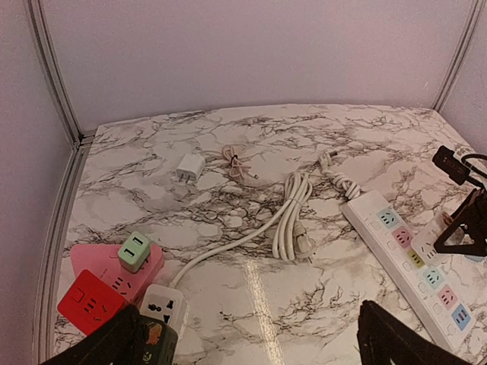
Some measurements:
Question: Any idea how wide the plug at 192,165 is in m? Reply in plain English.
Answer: I'd put it at 0.043 m.

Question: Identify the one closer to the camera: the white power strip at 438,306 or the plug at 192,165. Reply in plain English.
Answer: The white power strip is closer.

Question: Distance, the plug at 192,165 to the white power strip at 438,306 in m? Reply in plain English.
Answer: Roughly 0.465 m in a straight line.

